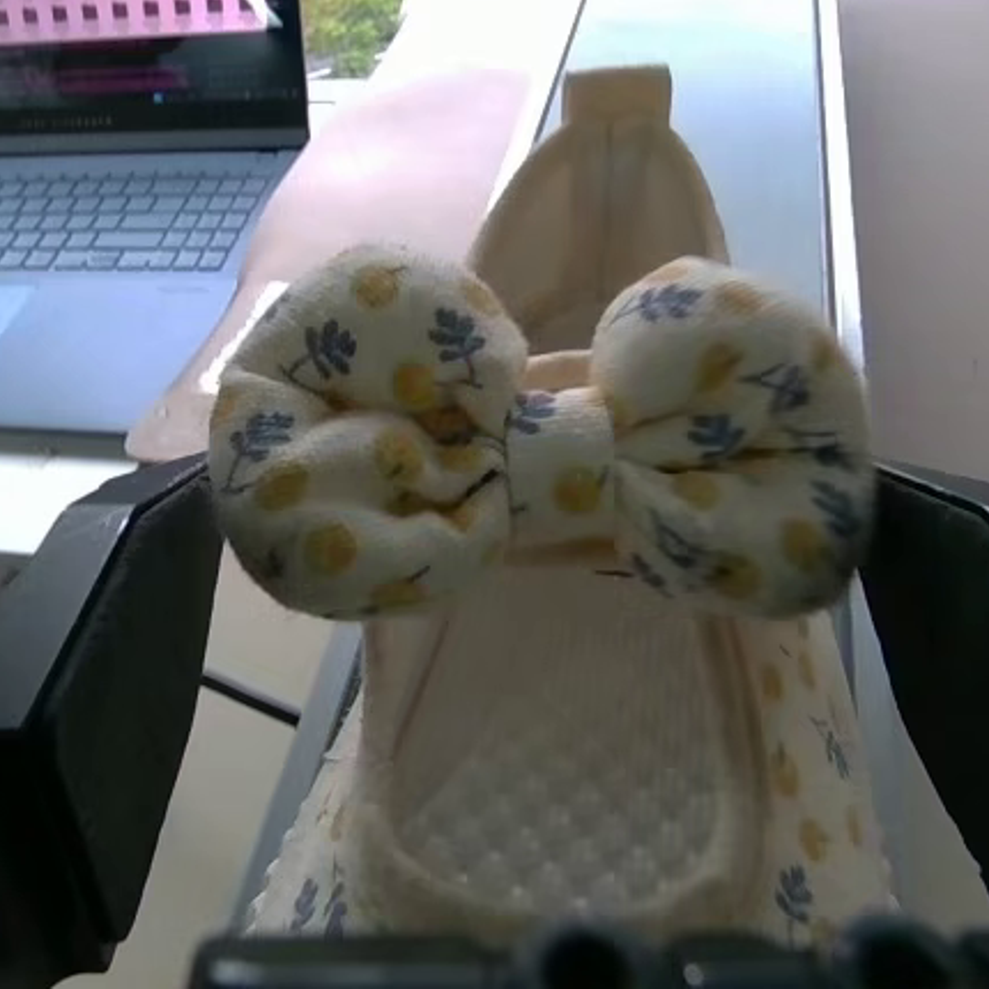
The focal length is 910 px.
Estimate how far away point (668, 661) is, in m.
0.099
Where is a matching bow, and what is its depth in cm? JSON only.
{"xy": [387, 442], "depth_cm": 8.7}
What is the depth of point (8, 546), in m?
0.321
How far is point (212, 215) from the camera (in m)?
0.449
